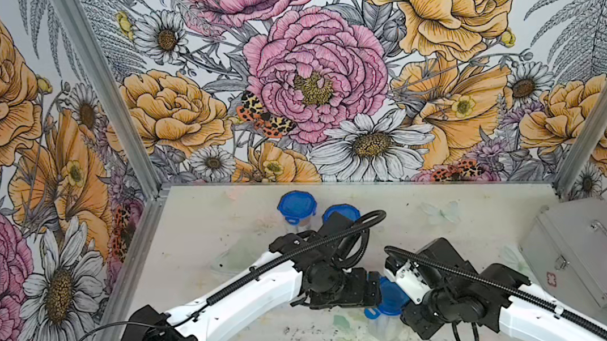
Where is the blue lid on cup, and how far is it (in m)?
(295, 205), 1.009 m
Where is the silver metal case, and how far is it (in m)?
(584, 244), 0.914 m
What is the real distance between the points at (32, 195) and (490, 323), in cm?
81.3
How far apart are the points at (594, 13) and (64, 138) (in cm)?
113.5
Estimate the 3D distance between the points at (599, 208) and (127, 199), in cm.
116.4
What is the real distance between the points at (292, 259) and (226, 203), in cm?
68.4
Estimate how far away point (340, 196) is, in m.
1.234
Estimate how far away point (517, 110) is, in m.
1.090
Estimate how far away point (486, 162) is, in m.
1.230
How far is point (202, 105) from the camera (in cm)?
107.4
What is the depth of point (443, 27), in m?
0.933
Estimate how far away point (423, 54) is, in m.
0.978
